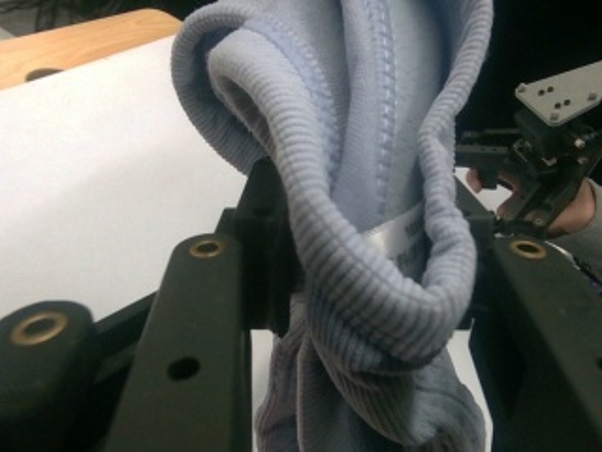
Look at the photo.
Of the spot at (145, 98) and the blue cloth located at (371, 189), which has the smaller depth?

The blue cloth located at (371, 189).

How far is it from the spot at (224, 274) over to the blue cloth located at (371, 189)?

3.4 centimeters.

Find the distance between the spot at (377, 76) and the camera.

8.6 centimeters.

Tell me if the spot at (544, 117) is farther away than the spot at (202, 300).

Yes.

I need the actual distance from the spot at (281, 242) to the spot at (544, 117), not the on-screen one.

29.7 centimeters.

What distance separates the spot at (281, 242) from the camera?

8.7 centimeters.

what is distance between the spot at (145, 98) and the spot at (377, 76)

40.4 centimeters.

